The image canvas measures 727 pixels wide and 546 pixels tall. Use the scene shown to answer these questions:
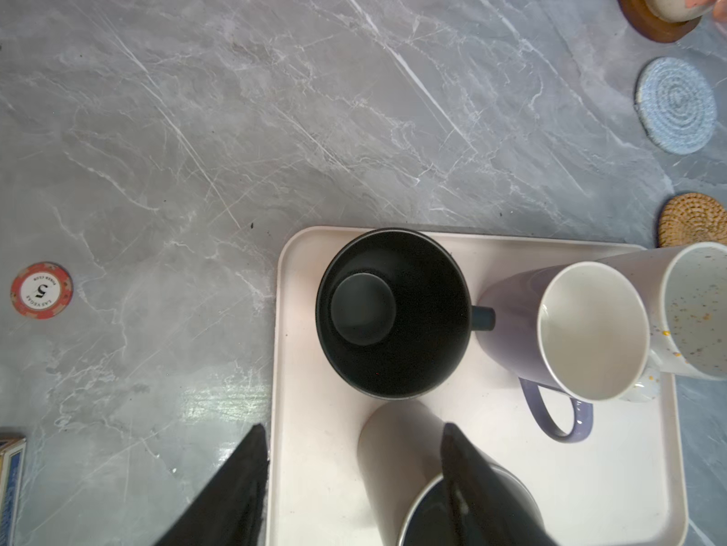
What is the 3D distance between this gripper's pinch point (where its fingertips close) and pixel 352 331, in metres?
0.162

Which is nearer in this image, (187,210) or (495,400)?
(187,210)

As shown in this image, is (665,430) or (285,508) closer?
(285,508)

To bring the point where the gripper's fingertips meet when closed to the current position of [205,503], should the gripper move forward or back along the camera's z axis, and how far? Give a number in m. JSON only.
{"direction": "back", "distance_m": 0.030}

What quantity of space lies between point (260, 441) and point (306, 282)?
17.8cm

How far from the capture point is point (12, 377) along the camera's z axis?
0.220m

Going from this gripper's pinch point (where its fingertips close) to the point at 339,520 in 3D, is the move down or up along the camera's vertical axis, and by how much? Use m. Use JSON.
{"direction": "down", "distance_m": 0.138}

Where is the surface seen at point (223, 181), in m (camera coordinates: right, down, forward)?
(-0.122, -0.074, 0.260)

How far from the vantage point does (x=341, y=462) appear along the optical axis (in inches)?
10.00

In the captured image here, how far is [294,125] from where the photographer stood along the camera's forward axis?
277 mm

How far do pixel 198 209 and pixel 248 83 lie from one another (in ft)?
0.385

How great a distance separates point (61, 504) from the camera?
21.9cm

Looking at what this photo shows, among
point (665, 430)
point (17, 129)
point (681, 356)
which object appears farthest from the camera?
point (665, 430)

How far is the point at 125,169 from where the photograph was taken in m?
0.247

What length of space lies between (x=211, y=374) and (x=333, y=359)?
0.138 metres

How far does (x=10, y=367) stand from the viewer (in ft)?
0.723

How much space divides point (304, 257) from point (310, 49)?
0.188m

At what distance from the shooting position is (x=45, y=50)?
24.4cm

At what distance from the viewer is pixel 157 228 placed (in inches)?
9.75

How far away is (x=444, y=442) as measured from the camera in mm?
94

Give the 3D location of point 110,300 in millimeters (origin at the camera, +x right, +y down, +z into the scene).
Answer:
(-201, 21, 236)

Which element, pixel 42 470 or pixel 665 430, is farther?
pixel 665 430

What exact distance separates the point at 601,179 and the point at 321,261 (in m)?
0.312

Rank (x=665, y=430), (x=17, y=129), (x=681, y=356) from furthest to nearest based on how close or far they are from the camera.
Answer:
(x=665, y=430) → (x=17, y=129) → (x=681, y=356)

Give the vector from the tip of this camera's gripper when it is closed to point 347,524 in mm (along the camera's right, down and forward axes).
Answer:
(-10, 141, 156)

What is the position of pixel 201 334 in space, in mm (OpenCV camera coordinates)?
(-133, 46, 246)

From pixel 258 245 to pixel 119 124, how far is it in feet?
0.492
